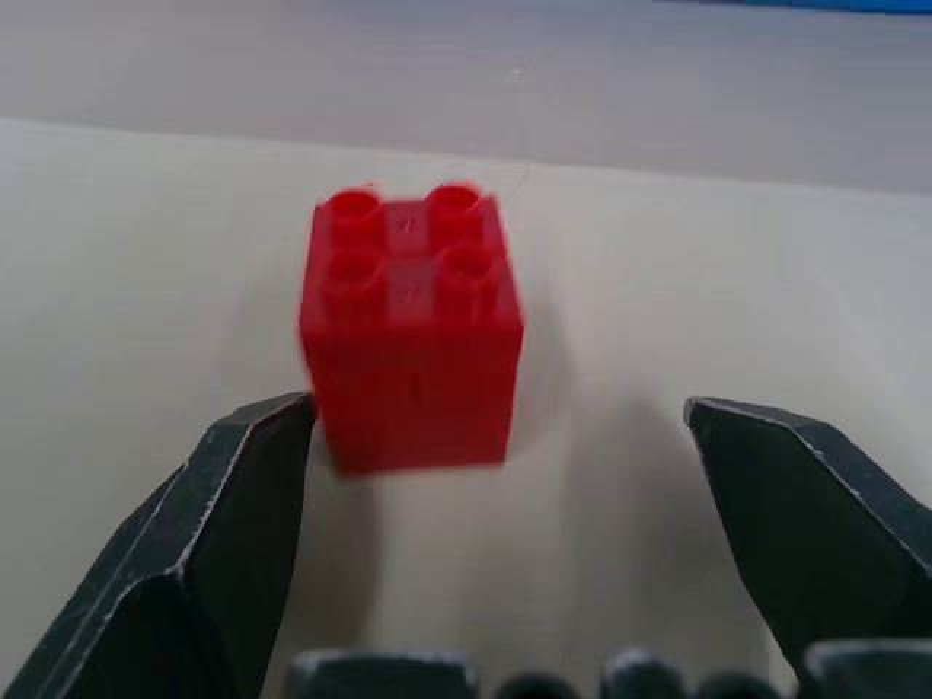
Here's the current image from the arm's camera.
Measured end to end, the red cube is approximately 0.048 meters.
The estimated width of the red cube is 0.031 meters.
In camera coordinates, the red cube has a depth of 0.084 meters.
